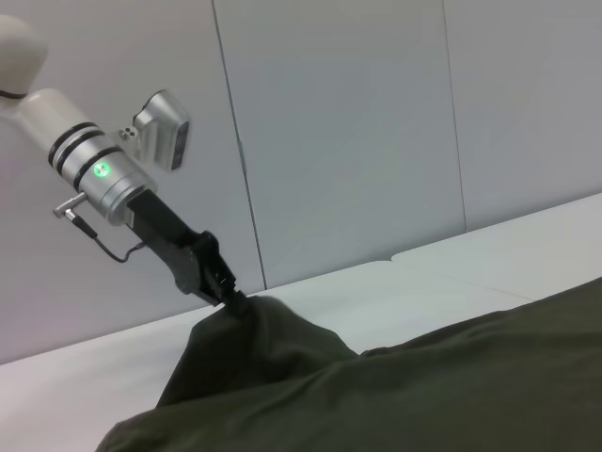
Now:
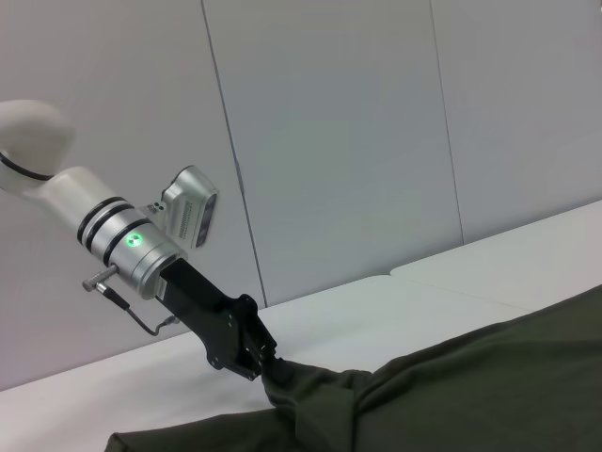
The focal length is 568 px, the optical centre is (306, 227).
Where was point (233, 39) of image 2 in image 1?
[240, 14]
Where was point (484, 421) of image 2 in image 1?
[482, 408]
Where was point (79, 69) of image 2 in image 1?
[82, 39]
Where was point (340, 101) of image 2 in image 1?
[347, 82]
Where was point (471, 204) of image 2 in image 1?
[475, 192]
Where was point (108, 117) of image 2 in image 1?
[110, 89]
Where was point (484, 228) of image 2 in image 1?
[488, 216]
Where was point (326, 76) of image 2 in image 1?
[334, 56]
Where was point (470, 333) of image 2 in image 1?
[470, 321]
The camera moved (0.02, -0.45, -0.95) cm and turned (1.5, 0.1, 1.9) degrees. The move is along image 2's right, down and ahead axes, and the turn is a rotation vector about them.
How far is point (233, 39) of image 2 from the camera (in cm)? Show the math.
Match in image 1: (240, 14)
Lens distortion: small
Without the rotation = (240, 14) rotated by (-1.5, -0.1, -1.9) degrees = (233, 33)
Disparity in y = 33 − 39 = -6 px, too small to triangulate
Depth ≈ 86.2 cm
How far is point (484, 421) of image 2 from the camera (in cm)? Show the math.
Match in image 1: (482, 408)
Lens distortion: small
Without the rotation = (482, 408) rotated by (-1.5, -0.1, -1.9) degrees = (489, 418)
Disparity in x = 489 − 484 = 5 px, too small to triangulate
Depth ≈ 45.4 cm
